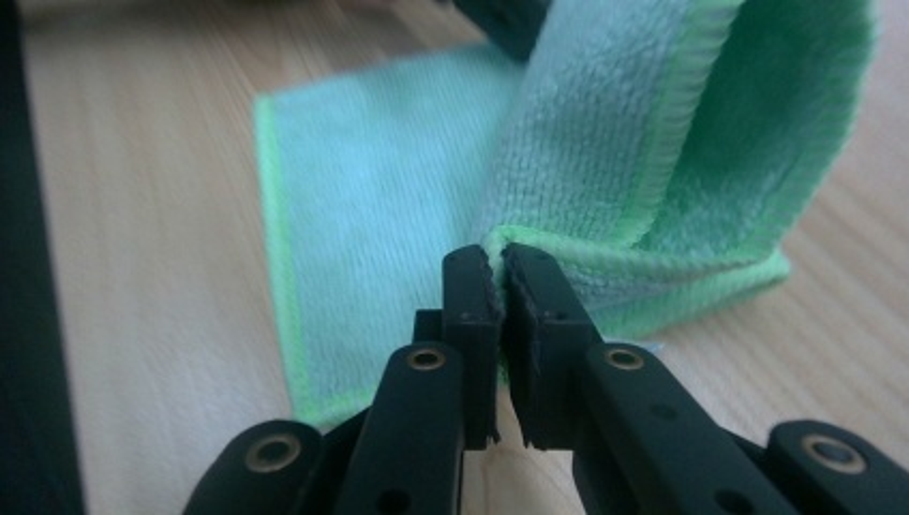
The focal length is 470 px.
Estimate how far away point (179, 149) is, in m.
0.17
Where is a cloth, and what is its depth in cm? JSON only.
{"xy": [633, 155], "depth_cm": 9.6}
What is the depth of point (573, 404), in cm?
7.5
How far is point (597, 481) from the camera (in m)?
0.07
